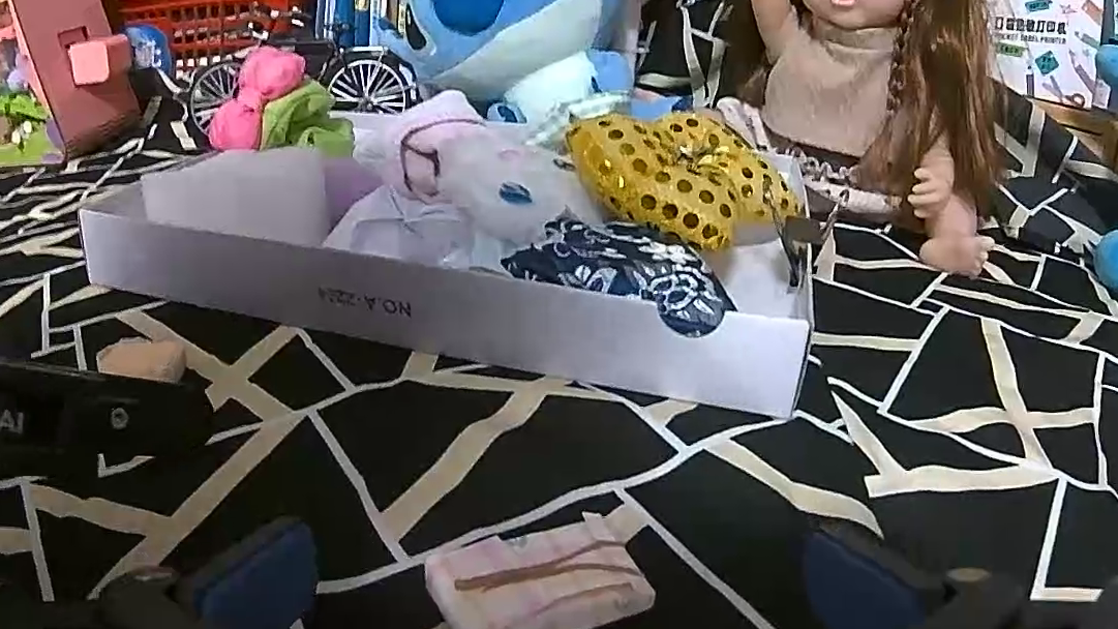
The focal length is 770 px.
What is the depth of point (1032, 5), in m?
0.441
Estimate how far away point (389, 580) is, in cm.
17.3
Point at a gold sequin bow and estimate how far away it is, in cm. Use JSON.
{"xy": [677, 174], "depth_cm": 29.5}
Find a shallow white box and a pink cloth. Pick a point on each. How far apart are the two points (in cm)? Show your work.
Shallow white box: pixel (229, 230), depth ≈ 28.9 cm
Pink cloth: pixel (522, 594), depth ≈ 15.8 cm
Difference across the image ≈ 16.1 cm
Depth difference = 28.9 - 15.8 = 13.1 cm
Total distance = √(difference across the image² + depth difference²) = √(16.1² + 13.1²) = 20.8 cm
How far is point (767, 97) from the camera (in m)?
0.461
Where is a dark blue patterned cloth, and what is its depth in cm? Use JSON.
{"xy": [620, 258], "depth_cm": 26.0}
